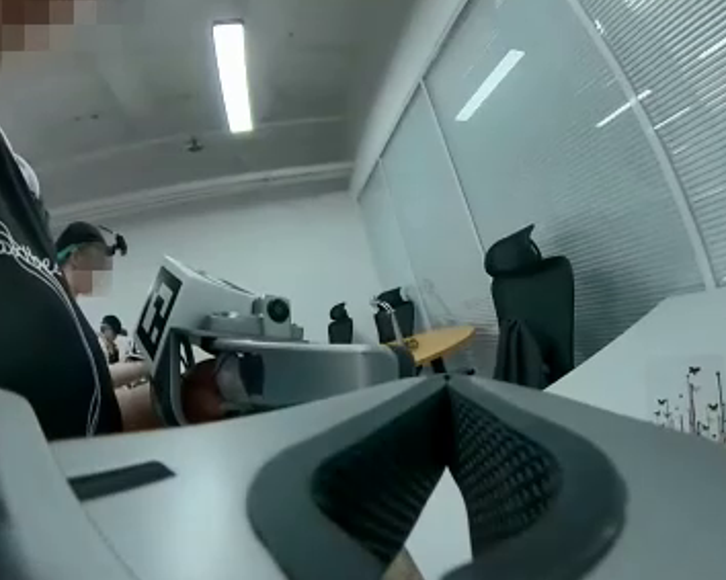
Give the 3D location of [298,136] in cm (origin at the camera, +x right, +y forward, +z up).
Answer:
(-90.0, 372.4, 189.7)

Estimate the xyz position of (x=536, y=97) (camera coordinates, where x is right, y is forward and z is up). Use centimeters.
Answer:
(67.2, 95.7, 78.1)

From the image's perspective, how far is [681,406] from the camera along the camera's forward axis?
0.735ft

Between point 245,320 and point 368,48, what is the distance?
3.096m

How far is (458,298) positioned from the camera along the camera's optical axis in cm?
210.6

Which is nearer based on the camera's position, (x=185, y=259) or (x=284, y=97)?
(x=284, y=97)

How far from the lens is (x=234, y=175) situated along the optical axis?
11.034 feet

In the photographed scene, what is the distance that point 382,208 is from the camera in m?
3.115

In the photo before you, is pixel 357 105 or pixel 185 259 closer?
pixel 357 105

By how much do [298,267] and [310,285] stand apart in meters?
0.271

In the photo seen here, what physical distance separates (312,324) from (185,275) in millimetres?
3738

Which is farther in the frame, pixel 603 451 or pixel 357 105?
pixel 357 105

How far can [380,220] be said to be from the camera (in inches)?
129.82

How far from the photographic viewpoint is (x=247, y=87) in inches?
82.16

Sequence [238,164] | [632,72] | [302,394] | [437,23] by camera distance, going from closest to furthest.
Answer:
[302,394]
[632,72]
[437,23]
[238,164]

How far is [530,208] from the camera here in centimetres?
120.0

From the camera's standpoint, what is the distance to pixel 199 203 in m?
3.873

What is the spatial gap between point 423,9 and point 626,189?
1694 millimetres

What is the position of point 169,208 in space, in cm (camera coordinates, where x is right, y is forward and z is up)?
(-253.6, 382.8, 93.7)

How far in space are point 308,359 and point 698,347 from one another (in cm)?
68.5

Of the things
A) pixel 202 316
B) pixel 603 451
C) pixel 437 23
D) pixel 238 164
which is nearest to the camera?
pixel 603 451

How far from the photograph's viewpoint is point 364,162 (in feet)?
10.612

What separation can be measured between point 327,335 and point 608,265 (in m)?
3.308
